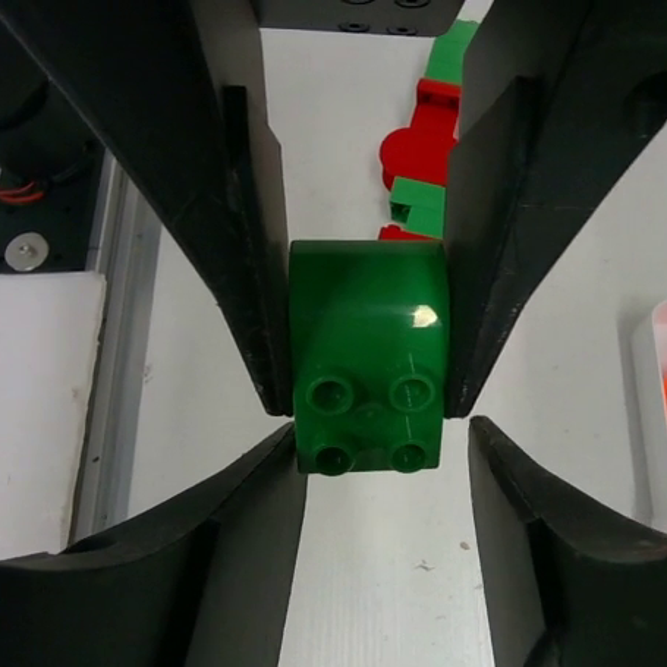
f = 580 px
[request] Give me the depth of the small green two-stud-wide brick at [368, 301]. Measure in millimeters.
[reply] 116 millimeters
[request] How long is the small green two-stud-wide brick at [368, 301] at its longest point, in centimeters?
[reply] 5.0 centimeters
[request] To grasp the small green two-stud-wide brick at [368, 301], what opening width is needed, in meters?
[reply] 0.031 meters
